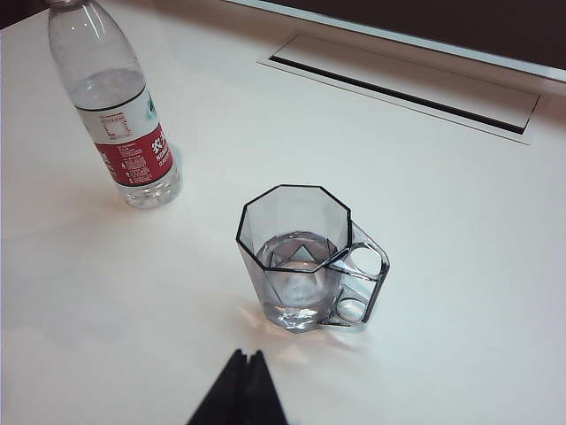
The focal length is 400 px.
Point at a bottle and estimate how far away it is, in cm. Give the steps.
Location: (115, 107)
Opposite edges: (78, 113), (146, 86)
Size in pixels = √((146 − 78)² + (113 − 86)²) = 73 px
Real size ≈ 5.9 cm
Depth = focal length × real size ÷ size in pixels = 400 × 5.9 ÷ 73 = 32.3 cm
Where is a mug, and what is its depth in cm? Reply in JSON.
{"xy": [300, 258], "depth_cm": 34.3}
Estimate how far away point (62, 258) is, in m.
0.389
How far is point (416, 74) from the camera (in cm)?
58.2
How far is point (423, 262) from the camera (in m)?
0.370
